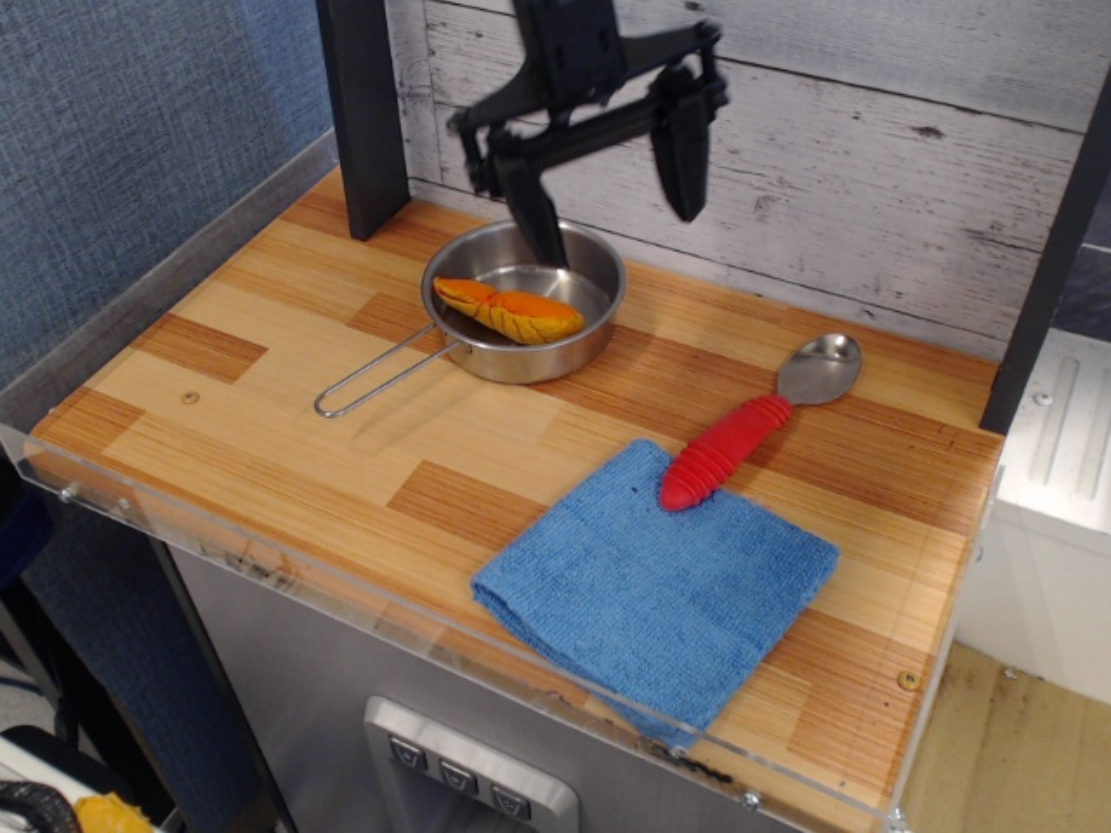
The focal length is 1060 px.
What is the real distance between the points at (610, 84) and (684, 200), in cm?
5.8
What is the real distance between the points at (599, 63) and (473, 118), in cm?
4.8
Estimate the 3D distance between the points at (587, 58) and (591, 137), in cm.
3.3
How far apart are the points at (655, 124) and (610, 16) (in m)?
0.048
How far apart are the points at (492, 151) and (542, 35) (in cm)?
4.7
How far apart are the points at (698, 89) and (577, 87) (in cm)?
4.6
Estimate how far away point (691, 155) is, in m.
0.392
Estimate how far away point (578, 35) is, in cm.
35.6
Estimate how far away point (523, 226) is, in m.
0.395
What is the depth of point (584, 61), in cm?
36.2
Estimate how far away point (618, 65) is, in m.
0.366
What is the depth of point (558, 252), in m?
0.405
